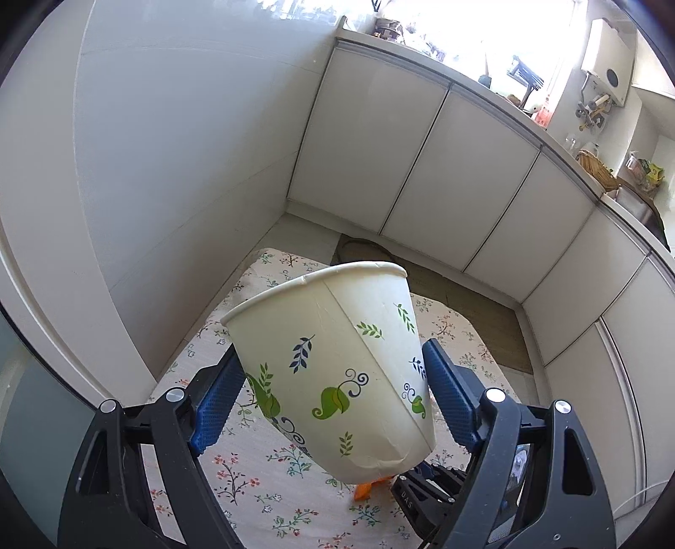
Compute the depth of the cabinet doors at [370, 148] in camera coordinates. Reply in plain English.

Along the camera's viewing axis, the cabinet doors at [370, 148] is 80.8cm out.

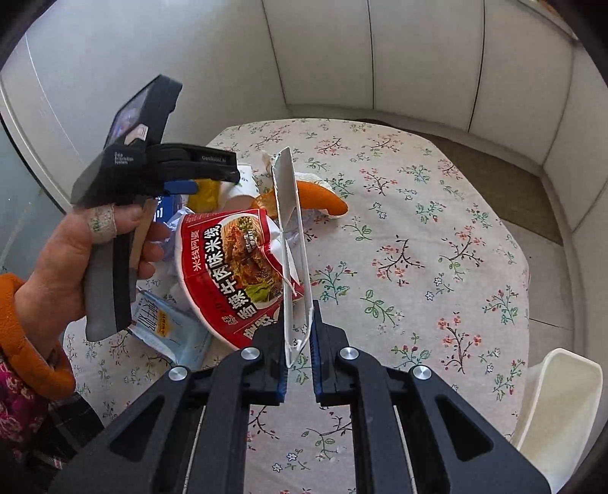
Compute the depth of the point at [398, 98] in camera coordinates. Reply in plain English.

Along the camera's viewing axis, the point at [398, 98] is 69.7cm out.

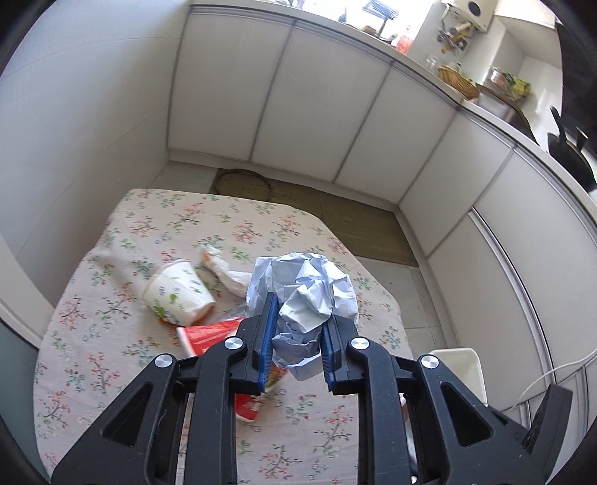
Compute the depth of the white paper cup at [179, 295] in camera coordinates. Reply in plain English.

Along the camera's viewing axis, the white paper cup at [179, 295] is 25.6cm out.

